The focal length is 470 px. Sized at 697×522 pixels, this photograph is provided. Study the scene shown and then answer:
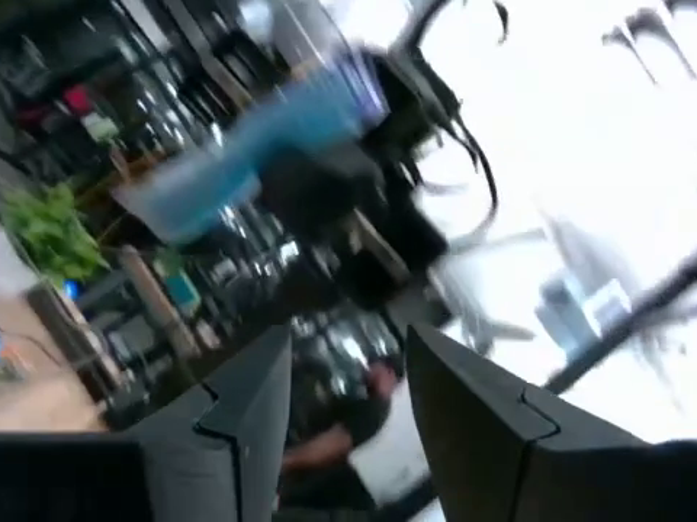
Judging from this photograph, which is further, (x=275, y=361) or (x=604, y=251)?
(x=604, y=251)

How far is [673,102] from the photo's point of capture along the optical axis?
2.575 m

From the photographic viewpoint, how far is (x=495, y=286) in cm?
362.2

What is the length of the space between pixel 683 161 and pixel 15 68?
537.5 cm

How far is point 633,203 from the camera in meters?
2.943

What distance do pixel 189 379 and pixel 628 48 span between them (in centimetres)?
287.7

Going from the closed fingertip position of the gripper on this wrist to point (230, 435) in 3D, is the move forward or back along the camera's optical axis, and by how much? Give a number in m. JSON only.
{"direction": "back", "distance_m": 0.052}

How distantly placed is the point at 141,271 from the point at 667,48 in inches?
111.15

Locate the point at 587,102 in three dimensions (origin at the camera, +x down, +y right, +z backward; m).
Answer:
(-0.929, 1.388, -2.860)

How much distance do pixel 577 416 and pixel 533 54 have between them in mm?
3312

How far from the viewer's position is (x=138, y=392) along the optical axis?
0.774 m

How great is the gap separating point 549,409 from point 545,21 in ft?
10.745

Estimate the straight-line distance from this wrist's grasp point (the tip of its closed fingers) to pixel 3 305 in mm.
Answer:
669

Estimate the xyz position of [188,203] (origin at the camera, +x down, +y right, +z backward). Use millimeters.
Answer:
(-23, -65, -186)

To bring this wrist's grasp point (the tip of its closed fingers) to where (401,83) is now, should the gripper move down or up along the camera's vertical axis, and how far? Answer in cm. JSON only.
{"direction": "up", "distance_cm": 12.6}

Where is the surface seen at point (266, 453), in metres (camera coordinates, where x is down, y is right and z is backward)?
(0.031, -0.013, -0.075)

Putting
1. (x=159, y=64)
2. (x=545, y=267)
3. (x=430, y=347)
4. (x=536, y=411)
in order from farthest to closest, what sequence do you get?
(x=159, y=64) → (x=545, y=267) → (x=430, y=347) → (x=536, y=411)

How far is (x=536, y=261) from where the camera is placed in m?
3.507

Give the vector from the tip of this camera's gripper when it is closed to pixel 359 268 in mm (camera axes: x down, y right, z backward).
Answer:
(-15, 5, -165)

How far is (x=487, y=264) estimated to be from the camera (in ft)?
11.848

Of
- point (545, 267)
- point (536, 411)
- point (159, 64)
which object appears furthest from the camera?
point (159, 64)

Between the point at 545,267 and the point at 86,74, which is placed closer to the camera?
the point at 545,267

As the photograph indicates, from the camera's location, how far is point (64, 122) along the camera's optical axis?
163.38 inches

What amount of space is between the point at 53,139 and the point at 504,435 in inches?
198.73

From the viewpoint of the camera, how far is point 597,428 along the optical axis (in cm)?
6.4

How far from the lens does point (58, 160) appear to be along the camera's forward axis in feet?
13.453

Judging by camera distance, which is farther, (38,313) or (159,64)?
(159,64)
